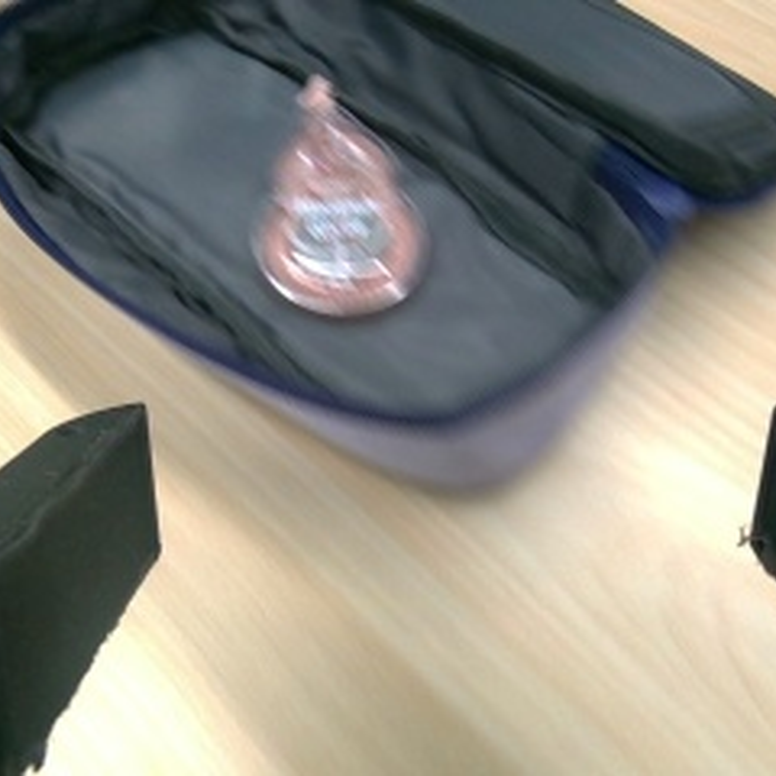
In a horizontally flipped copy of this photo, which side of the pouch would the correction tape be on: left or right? Right
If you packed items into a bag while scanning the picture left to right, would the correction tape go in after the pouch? No
